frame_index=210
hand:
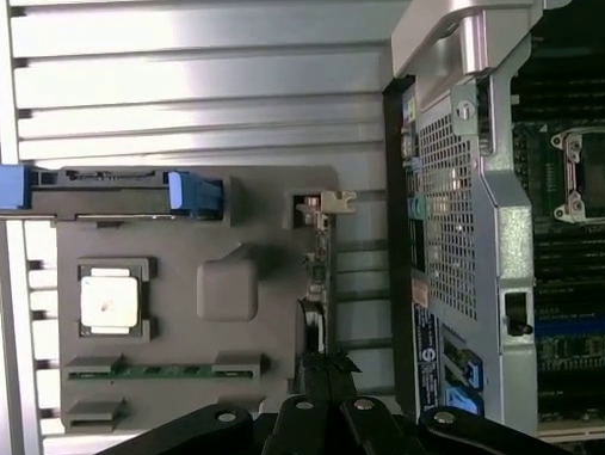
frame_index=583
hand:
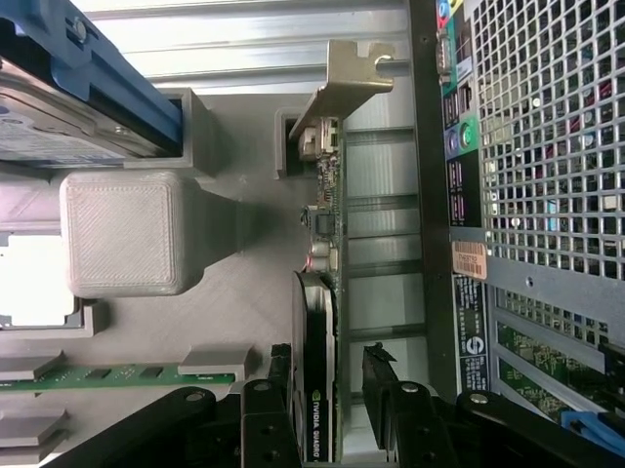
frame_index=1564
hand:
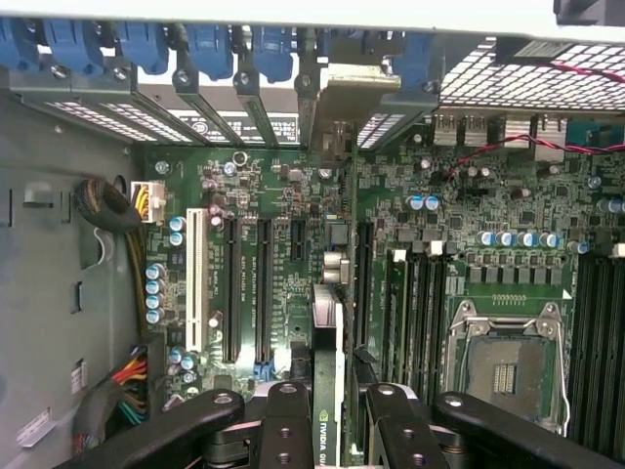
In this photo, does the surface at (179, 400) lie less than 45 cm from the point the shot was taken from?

yes

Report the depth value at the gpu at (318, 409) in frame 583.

Roughly 15.3 cm from the viewpoint.

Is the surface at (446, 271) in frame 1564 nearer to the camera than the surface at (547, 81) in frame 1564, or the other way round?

The surface at (547, 81) in frame 1564 is nearer.

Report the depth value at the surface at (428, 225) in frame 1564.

About 24.2 cm from the camera.

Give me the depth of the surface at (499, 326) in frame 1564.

Somewhere near 24.5 cm.

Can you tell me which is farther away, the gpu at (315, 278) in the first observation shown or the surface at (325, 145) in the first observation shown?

The surface at (325, 145) in the first observation shown is the more distant one.

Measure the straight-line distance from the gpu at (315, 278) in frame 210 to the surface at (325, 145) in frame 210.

approx 12.2 cm

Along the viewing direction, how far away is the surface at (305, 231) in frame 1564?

23.5 cm.

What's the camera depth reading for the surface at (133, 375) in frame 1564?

Roughly 21.1 cm from the viewpoint.

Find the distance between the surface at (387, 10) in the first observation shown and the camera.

Looks like 36.9 cm.

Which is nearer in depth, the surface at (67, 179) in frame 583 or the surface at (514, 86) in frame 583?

The nearer one is the surface at (67, 179) in frame 583.

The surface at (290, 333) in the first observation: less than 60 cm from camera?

yes

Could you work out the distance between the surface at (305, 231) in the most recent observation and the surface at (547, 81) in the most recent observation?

roughly 14.2 cm

